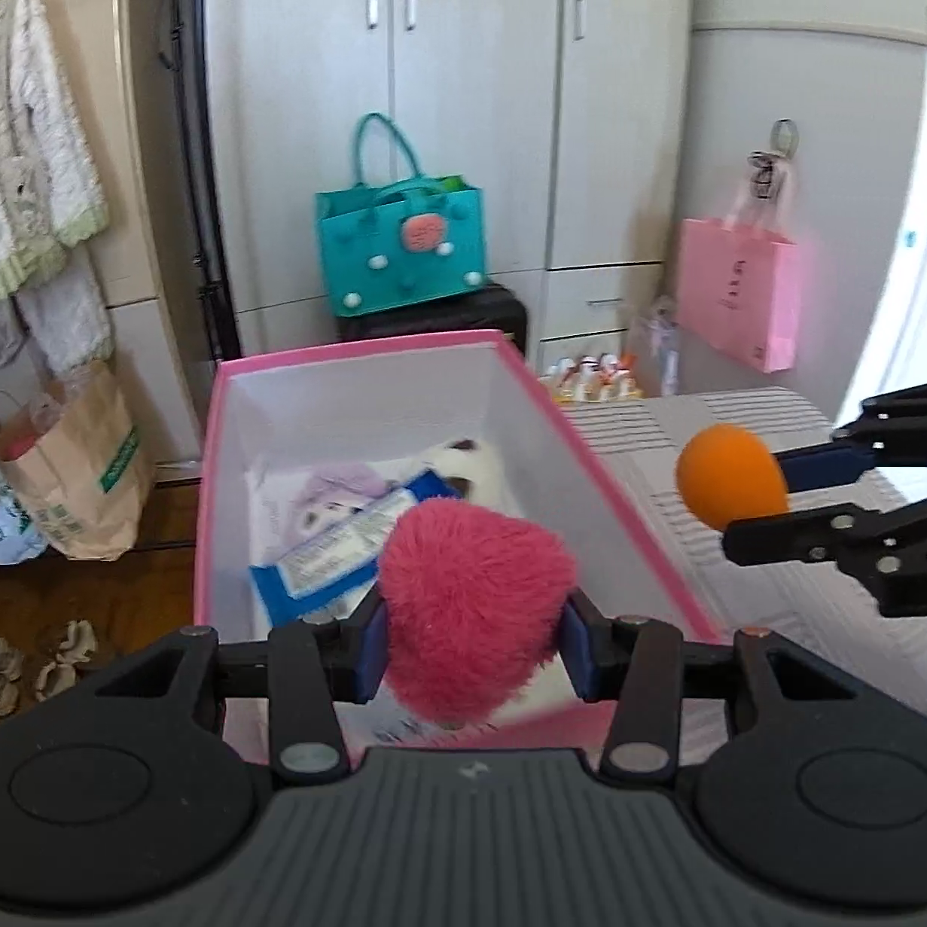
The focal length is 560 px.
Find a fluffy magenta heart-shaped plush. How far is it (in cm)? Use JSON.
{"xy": [474, 583], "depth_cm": 13.8}
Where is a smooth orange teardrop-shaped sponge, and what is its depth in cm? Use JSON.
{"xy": [729, 477], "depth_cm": 19.4}
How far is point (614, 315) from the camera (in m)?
1.407
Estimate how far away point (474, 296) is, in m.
1.059
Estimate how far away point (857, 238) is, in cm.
75.9
